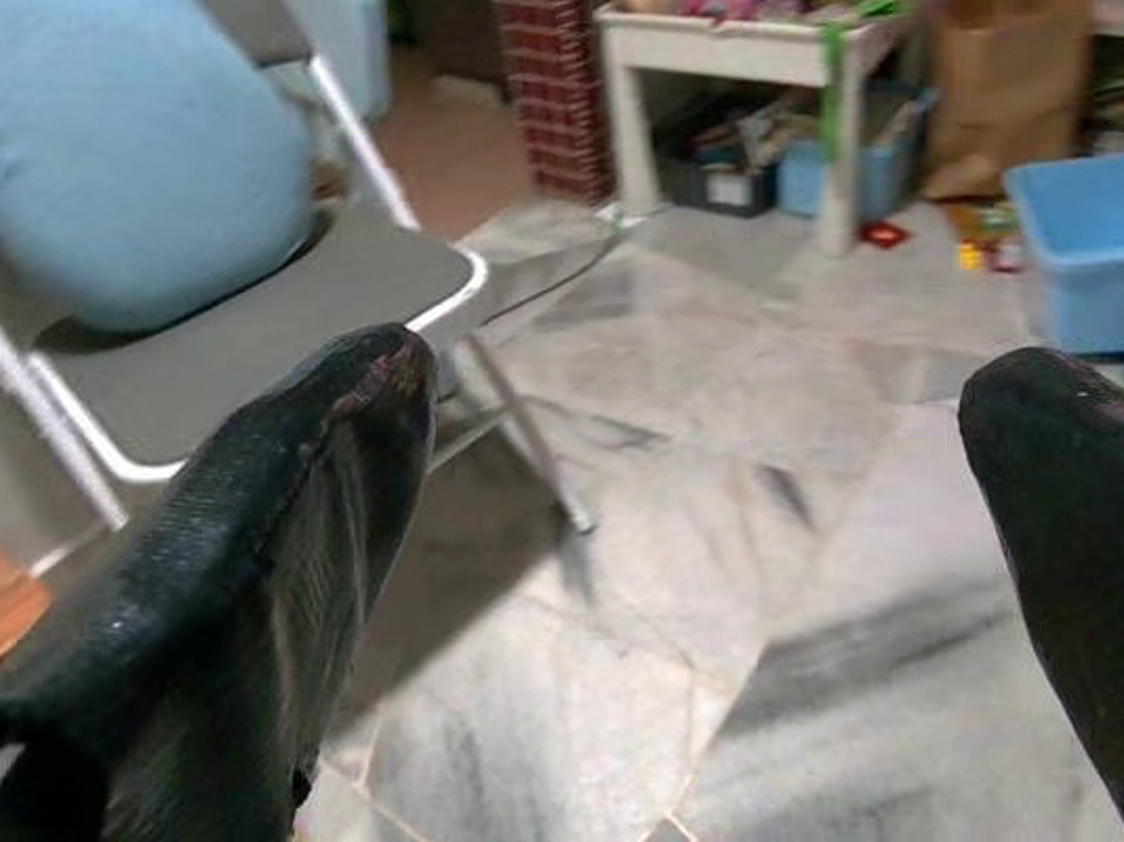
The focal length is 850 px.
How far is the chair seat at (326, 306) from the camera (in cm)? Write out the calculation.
Physical span ≈ 37.9 cm
Endpoints: (85, 408), (460, 251)
Span in the image = √((460 - 85)² + (408 - 251)²) = 407 px
Distance from the camera = focal length · physical span / span in the image = 850 · 37.9 / 407 = 79.2 cm
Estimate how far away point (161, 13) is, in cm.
83.6
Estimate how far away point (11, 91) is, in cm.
76.6
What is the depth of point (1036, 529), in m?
0.09
